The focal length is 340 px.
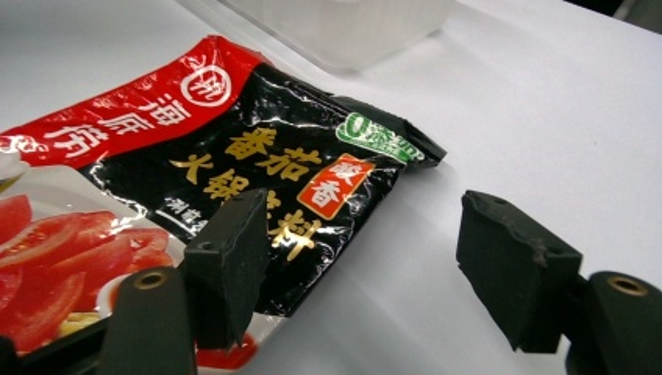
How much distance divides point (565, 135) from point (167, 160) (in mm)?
225

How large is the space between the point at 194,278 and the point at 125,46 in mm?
246

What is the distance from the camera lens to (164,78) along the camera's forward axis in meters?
0.178

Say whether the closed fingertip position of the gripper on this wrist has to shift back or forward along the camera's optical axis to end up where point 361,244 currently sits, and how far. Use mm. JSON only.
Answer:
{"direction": "forward", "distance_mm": 41}

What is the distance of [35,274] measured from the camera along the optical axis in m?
0.102

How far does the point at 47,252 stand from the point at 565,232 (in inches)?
8.34

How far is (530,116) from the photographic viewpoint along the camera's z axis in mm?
217

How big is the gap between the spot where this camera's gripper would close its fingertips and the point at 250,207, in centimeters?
4.0

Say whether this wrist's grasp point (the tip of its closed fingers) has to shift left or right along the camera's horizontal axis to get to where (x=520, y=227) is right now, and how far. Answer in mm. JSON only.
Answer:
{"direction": "right", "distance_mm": 34}

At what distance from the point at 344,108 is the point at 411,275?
3.28 inches

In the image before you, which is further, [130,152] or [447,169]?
[447,169]

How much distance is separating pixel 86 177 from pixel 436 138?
0.173 metres

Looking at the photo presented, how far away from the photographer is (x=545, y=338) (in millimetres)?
72

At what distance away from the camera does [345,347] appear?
0.126 m

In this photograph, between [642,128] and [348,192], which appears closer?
[348,192]

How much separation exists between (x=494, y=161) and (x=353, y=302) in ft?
0.378

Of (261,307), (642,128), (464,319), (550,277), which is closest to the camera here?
(550,277)

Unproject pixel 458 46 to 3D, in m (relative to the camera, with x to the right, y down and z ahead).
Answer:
(0.101, -0.111, 0.266)

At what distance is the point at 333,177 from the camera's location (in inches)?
5.46

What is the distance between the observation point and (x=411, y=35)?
24.9 cm

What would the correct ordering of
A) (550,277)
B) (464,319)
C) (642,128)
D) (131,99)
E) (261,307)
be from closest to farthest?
(550,277)
(261,307)
(464,319)
(131,99)
(642,128)

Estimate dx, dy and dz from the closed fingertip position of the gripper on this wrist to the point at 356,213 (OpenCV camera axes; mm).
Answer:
(1, 3, 19)

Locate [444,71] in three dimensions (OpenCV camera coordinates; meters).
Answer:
(0.082, -0.084, 0.243)

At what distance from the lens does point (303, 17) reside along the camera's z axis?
0.712 feet

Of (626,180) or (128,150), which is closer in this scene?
(128,150)

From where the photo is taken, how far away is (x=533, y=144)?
0.200 m

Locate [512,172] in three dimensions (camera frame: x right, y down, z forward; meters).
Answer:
(0.100, -0.008, 0.185)
